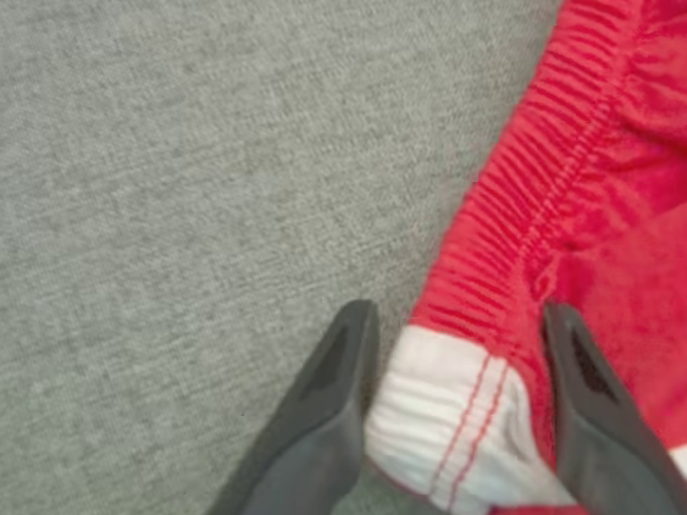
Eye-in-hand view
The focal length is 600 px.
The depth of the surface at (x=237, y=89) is 5.0 inches.
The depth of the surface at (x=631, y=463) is 2.6 inches.
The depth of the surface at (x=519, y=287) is 4.0 inches.
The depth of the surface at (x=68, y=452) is 4.0 inches.
